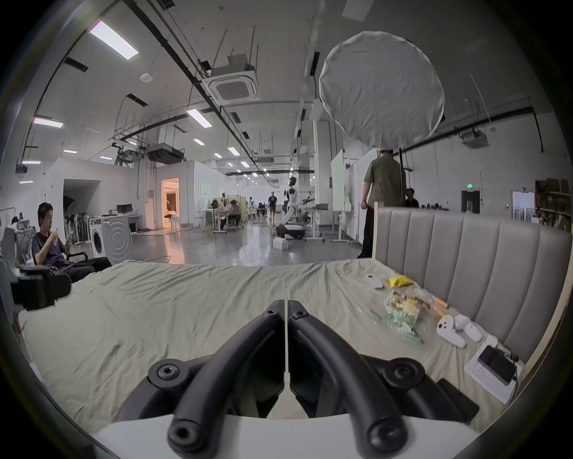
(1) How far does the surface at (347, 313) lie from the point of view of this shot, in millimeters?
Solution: 519 mm from the camera.
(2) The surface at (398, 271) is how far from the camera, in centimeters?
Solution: Somewhere near 76.8 cm.
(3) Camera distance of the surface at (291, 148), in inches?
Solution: It's about 270.4 in away.
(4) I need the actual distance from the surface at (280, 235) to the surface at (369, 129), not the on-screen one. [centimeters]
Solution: Roughly 330.6 cm.
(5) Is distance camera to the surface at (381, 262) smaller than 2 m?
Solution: Yes.
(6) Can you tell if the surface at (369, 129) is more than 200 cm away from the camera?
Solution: No.
